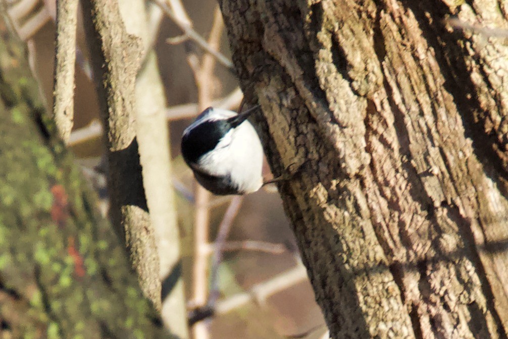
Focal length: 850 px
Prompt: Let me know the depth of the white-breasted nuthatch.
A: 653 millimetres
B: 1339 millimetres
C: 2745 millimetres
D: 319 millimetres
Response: A

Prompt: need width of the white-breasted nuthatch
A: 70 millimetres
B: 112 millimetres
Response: A

